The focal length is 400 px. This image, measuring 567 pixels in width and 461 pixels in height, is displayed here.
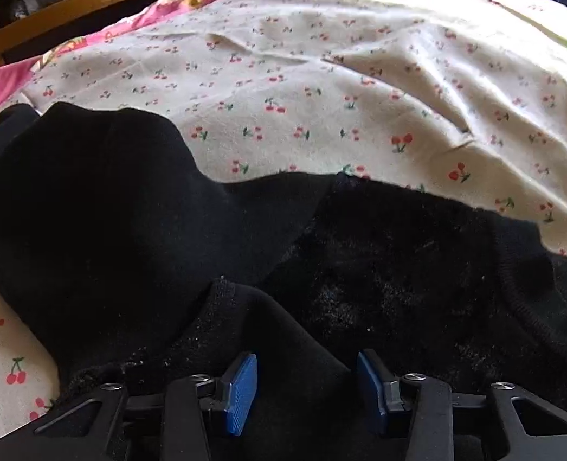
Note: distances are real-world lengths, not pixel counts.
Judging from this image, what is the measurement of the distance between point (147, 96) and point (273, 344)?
273 millimetres

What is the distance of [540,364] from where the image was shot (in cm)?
14.4

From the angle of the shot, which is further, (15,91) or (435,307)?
(15,91)

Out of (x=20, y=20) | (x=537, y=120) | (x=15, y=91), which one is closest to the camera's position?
(x=537, y=120)

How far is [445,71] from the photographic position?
0.313m

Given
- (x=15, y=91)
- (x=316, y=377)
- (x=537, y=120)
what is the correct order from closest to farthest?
(x=316, y=377), (x=537, y=120), (x=15, y=91)

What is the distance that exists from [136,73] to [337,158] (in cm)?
23.3

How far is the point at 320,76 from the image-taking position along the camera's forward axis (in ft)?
0.974

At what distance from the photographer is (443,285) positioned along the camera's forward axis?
17.8cm

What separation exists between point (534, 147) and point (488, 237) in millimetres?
119

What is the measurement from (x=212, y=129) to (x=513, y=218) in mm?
195

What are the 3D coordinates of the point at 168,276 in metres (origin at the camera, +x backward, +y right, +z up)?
(-0.173, -0.051, -0.020)

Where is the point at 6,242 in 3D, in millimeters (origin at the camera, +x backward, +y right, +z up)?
(-207, -171, -3)

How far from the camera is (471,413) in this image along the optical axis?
7.6 centimetres

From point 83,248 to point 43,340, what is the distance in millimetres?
51

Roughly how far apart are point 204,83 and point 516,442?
0.352m

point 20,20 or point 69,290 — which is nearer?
point 69,290

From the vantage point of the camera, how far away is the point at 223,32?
406 mm

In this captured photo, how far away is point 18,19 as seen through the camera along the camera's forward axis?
0.825 metres

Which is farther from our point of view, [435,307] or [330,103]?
[330,103]

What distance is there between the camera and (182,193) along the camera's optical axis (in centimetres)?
20.1

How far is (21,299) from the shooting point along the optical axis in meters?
0.177

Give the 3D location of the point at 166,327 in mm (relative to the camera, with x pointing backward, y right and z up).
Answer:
(-161, -49, -40)
